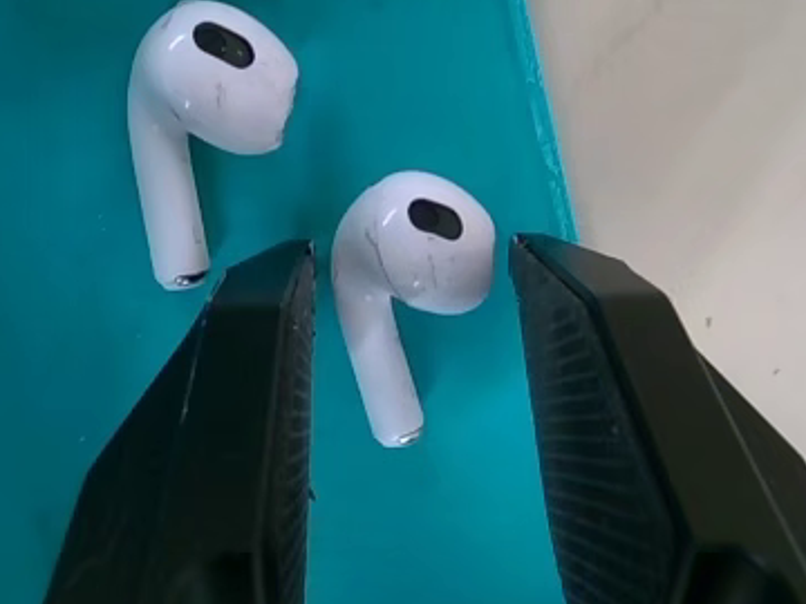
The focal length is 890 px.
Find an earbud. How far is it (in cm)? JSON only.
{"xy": [419, 251], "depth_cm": 10.3}
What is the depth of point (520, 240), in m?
0.101
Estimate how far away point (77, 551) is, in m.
0.060
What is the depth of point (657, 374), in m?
0.068
